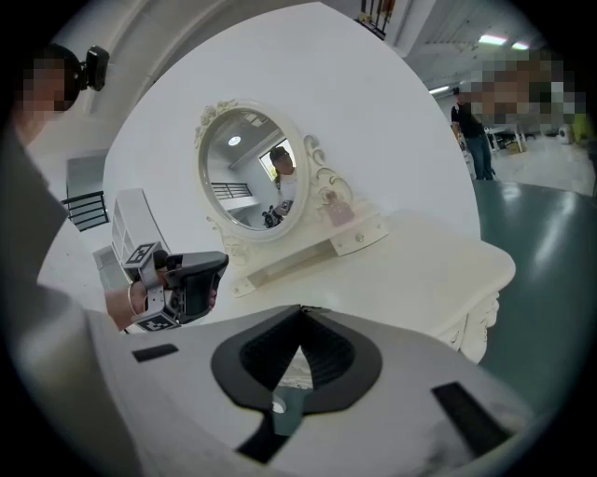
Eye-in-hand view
> How far is the point at (308, 115) located from the point at (366, 222) in mm? Roughly is fine.
roughly 441 millimetres
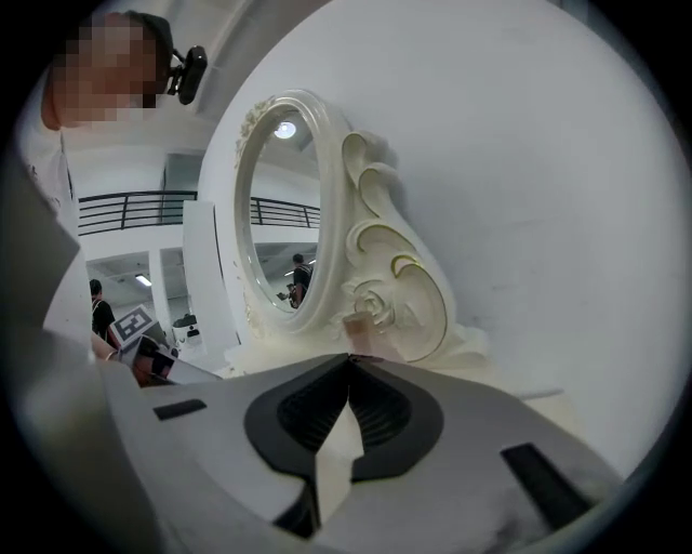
> How far is the point at (436, 141) located from the point at (444, 318) in mm? Roughly is fine.
roughly 197 millimetres
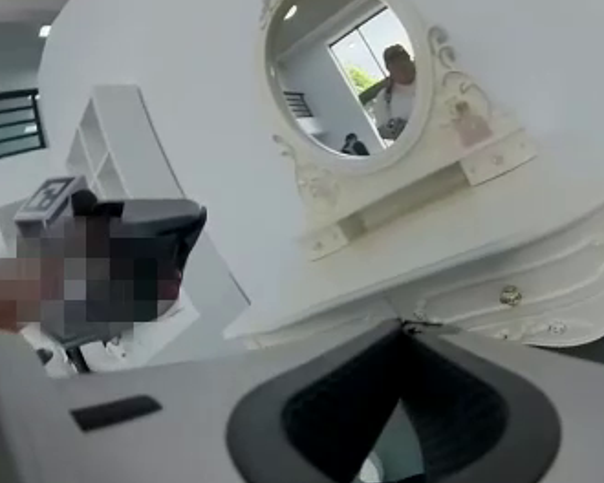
> How far is the point at (215, 266) located from the point at (215, 183) in mm? Roughly is fine.
roughly 407 millimetres
